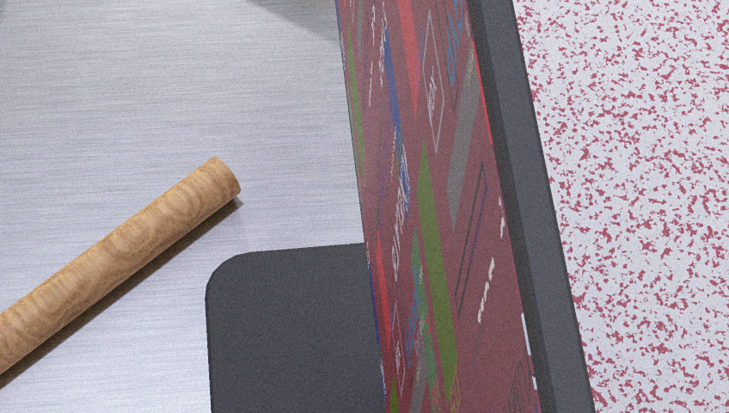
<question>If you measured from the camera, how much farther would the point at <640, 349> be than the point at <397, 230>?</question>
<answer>The gap is 23.7 centimetres.</answer>
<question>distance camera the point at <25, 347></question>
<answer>Roughly 68.3 centimetres.</answer>
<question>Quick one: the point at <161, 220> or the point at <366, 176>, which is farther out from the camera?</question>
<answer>The farther one is the point at <161, 220>.</answer>
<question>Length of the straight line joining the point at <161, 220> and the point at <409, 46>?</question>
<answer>Looks like 34.2 centimetres.</answer>
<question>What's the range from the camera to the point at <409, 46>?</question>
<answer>39.6 centimetres.</answer>
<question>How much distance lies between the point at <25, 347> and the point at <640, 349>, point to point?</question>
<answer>They're about 32.0 centimetres apart.</answer>
